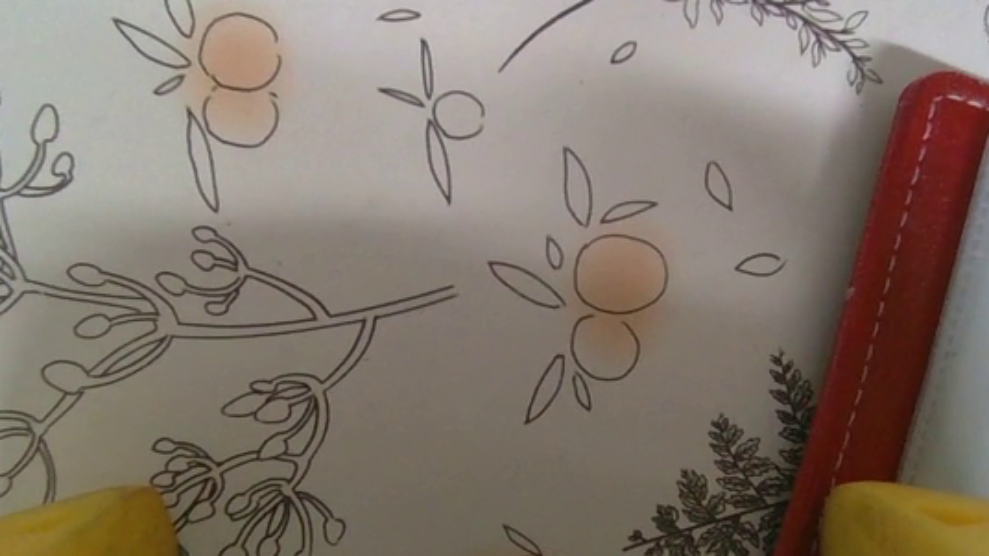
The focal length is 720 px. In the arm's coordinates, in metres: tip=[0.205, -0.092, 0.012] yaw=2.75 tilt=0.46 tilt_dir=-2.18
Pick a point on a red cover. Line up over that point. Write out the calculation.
Red cover: at (947, 117)
Spot straight below the gripper: (519, 502)
Gap right in the picture ≈ 0.055 m
Gap up in the picture ≈ 0.051 m
Picture right, in the arm's axes = (cos(yaw), sin(yaw)) = (cos(2.75), sin(2.75)) = (-0.924, 0.382)
Picture up, in the arm's axes = (-sin(yaw), cos(yaw)) = (-0.382, -0.924)
Move = gap right * picture right + gap up * picture up = 0.055 * (-0.924, 0.382) + 0.051 * (-0.382, -0.924) = (-0.070, -0.026) m
Goal = tip + move = (0.205, -0.092) + (-0.070, -0.026) = (0.135, -0.118) m
Distance to move = sqrt((-0.070)^2 + (-0.026)^2) = 0.075 m
Already lined up (within 0.02 m)? 0.075 >= 0.02, so no
